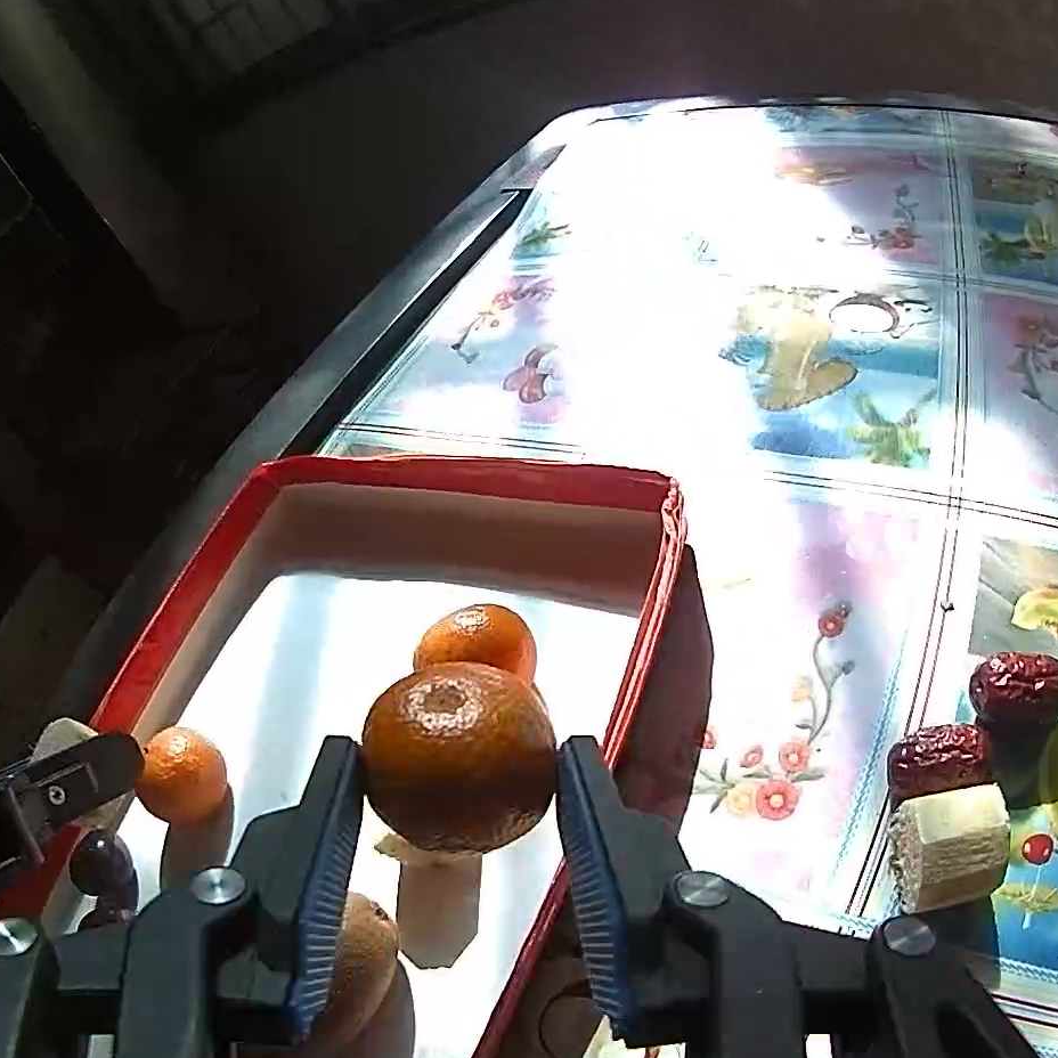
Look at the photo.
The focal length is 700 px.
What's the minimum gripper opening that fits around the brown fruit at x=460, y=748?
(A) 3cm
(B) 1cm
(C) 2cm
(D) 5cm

A

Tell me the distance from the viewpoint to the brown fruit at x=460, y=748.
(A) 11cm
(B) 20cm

A

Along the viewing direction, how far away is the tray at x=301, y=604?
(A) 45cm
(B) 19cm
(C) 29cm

C

